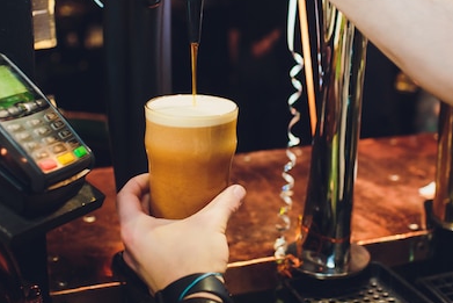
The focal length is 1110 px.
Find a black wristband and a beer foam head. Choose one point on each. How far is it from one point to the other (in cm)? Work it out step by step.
Black wristband: pixel (191, 288), depth ≈ 100.6 cm
Beer foam head: pixel (190, 110), depth ≈ 105.1 cm
Difference in the image plane ≈ 16.0 cm
Depth difference = 105.1 - 100.6 = 4.5 cm
Straight-line distance = sqrt(difference in the image plane^2 + depth difference^2) = sqrt(16.0^2 + 4.5^2) = 16.6 cm
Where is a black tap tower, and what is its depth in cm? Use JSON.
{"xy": [133, 28], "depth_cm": 118.6}
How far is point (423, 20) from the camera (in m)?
1.000
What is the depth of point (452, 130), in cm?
130.3
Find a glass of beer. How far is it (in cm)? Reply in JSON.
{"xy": [188, 151], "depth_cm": 102.6}
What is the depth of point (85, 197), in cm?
102.9
